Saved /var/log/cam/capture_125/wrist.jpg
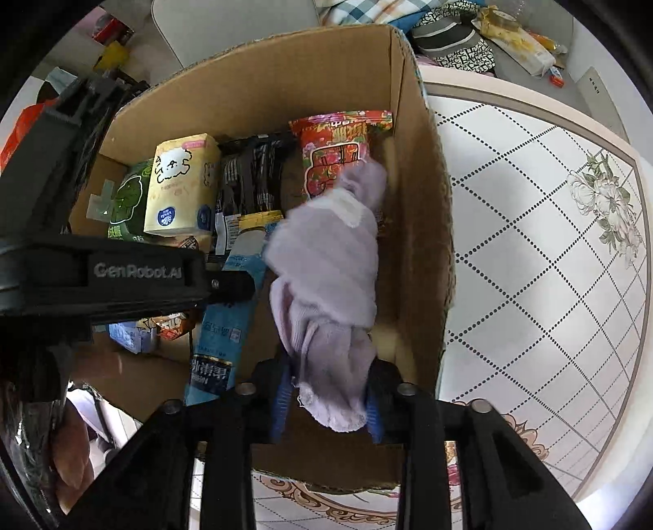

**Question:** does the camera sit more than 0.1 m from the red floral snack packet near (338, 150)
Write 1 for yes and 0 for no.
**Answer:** 1

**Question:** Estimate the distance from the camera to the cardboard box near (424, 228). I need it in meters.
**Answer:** From the viewpoint of this photo, the cardboard box near (424, 228) is 0.113 m away.

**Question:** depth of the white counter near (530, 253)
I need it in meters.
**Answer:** The distance from the camera to the white counter near (530, 253) is 0.169 m.

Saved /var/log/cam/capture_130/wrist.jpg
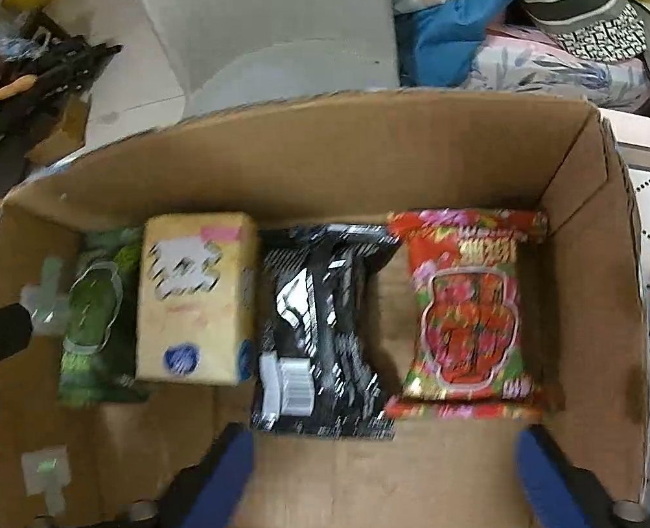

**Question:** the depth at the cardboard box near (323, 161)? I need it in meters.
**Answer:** From where the picture was taken, the cardboard box near (323, 161) is about 0.179 m away.

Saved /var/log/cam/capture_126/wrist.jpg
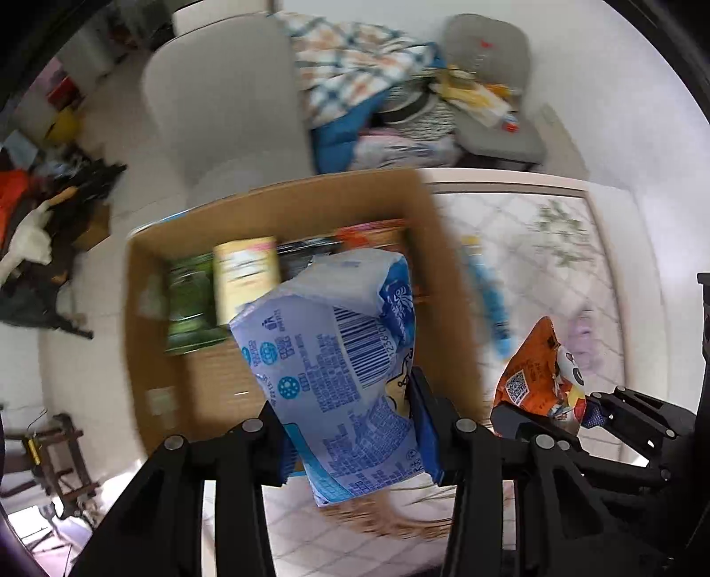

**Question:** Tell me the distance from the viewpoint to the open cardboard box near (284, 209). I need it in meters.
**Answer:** The image puts the open cardboard box near (284, 209) at a depth of 0.262 m.

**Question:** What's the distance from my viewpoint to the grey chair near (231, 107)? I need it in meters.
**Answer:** From the look of it, the grey chair near (231, 107) is 0.479 m from the camera.

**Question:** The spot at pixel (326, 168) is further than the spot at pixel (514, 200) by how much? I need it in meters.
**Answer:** From the viewpoint, the spot at pixel (326, 168) is farther than the spot at pixel (514, 200) by approximately 0.431 m.

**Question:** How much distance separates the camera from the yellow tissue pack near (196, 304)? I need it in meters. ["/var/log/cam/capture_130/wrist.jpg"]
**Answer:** The distance between the lens and the yellow tissue pack near (196, 304) is 0.204 m.

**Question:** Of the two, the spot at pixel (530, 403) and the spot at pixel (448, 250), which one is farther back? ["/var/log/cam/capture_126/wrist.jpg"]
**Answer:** Of the spot at pixel (530, 403) and the spot at pixel (448, 250), the camera is farther from the spot at pixel (448, 250).

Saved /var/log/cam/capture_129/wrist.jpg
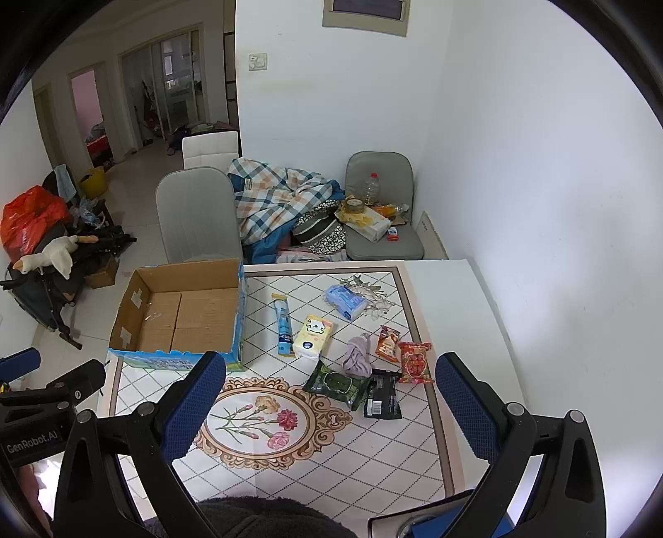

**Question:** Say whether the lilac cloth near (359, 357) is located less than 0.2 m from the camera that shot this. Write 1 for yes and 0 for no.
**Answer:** 0

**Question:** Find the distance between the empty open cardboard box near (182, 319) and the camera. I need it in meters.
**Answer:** The empty open cardboard box near (182, 319) appears at a camera distance of 0.591 m.

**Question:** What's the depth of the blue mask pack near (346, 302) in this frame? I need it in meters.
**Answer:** Along the camera's viewing axis, the blue mask pack near (346, 302) is 0.628 m out.

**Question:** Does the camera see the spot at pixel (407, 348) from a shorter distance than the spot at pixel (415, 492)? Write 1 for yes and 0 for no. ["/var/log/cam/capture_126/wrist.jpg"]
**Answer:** 1

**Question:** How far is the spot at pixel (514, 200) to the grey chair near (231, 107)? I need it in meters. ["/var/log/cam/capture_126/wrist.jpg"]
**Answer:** Going straight from the spot at pixel (514, 200) to the grey chair near (231, 107) covers 0.643 m.

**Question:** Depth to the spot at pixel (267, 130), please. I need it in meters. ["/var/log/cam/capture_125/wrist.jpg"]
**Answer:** The image puts the spot at pixel (267, 130) at a depth of 0.201 m.

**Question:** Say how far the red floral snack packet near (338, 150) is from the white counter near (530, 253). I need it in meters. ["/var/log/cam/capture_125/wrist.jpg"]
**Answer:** The white counter near (530, 253) lies at a distance from the red floral snack packet near (338, 150) of about 0.188 m.

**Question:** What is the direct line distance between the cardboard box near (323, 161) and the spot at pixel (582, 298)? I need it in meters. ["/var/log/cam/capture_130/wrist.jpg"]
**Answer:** The vector from the cardboard box near (323, 161) to the spot at pixel (582, 298) has a length of 0.128 m.

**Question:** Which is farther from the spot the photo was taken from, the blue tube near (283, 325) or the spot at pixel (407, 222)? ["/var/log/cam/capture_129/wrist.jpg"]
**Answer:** Of the pair the blue tube near (283, 325) and the spot at pixel (407, 222), the one farther out is the spot at pixel (407, 222).

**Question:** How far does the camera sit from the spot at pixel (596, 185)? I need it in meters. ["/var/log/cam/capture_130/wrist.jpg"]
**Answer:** The distance between the lens and the spot at pixel (596, 185) is 0.124 m.

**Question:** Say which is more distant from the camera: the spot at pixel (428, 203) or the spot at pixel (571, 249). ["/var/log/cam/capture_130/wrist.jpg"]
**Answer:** Comparing how far the spot at pixel (428, 203) and the spot at pixel (571, 249) are from the camera, the farther is the spot at pixel (428, 203).

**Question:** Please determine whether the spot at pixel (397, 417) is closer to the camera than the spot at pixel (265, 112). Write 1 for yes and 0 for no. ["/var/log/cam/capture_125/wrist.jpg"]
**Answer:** 1

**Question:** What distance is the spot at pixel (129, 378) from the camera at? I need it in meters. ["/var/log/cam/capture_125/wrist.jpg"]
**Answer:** In camera coordinates, the spot at pixel (129, 378) has a depth of 0.171 m.

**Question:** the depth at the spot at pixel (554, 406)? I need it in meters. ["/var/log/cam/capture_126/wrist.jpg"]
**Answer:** Along the camera's viewing axis, the spot at pixel (554, 406) is 0.103 m out.

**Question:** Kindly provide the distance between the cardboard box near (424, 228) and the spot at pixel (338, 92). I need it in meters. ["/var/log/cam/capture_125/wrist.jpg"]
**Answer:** The distance of the cardboard box near (424, 228) from the spot at pixel (338, 92) is about 0.128 m.

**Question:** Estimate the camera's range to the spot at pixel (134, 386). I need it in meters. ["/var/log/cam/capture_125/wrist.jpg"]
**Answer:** Relative to the camera, the spot at pixel (134, 386) sits at a depth of 0.160 m.

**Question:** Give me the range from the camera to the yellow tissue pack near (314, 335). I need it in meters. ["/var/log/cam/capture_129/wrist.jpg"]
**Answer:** The distance between the lens and the yellow tissue pack near (314, 335) is 0.555 m.

